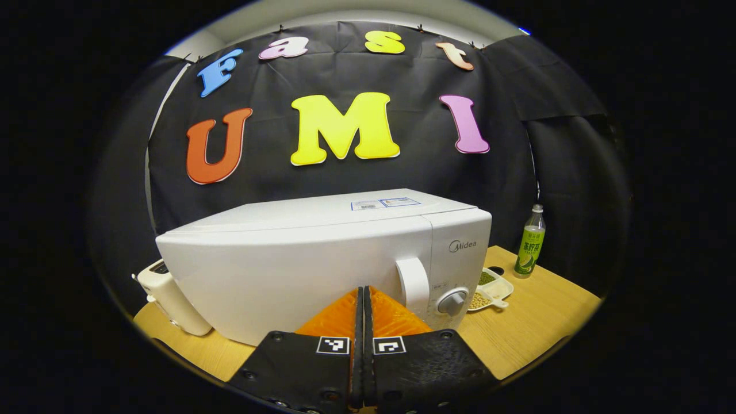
**Verify: the spot at pixel (306, 328) has smaller depth from the camera than the spot at pixel (306, 84). Yes or no?**
yes

**From the camera's point of view, which is nearer: the spot at pixel (498, 296) or the spot at pixel (257, 121)?**
the spot at pixel (498, 296)

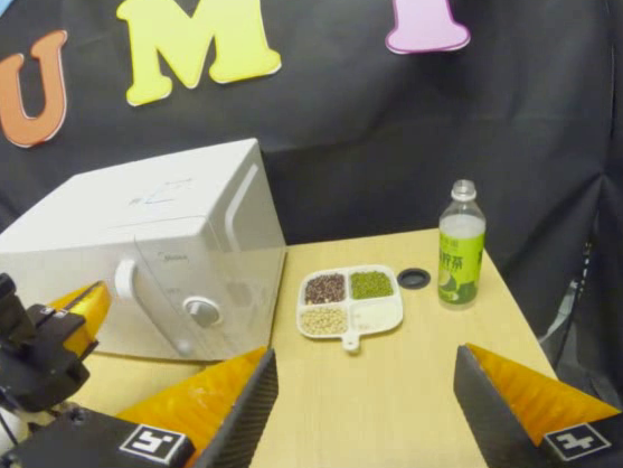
**From the camera's point of view, which is nearer: the spot at pixel (507, 121) or the spot at pixel (298, 334)?**
the spot at pixel (298, 334)

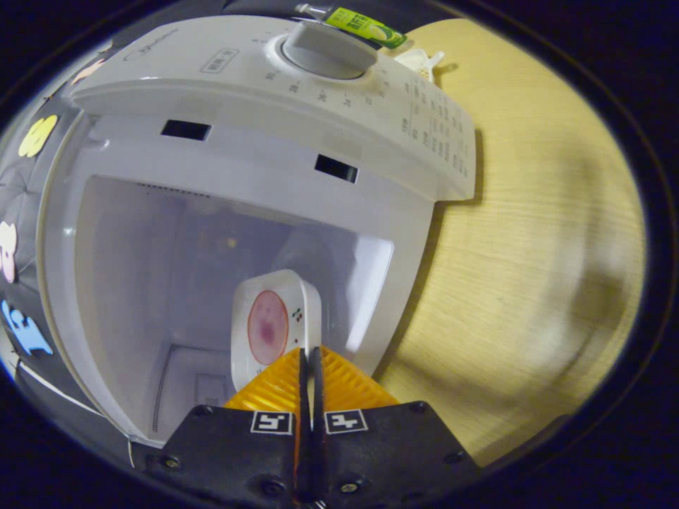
**From the camera's point of view, which is nearer: the spot at pixel (452, 208) or the spot at pixel (443, 170)?**
the spot at pixel (443, 170)

